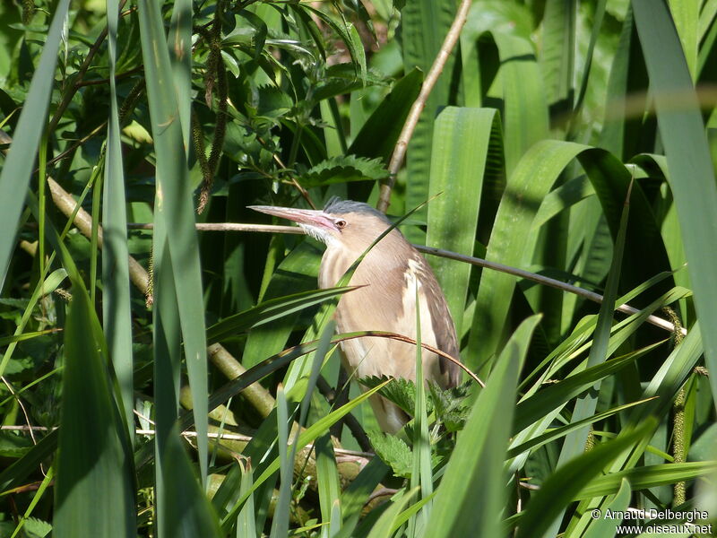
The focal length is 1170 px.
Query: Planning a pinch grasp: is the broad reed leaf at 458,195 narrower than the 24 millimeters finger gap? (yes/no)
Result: No
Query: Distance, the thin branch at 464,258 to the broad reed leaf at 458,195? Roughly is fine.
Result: 112 millimeters
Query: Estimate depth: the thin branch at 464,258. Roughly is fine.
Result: 764 millimeters
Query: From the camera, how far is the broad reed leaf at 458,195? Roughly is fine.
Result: 865 millimeters
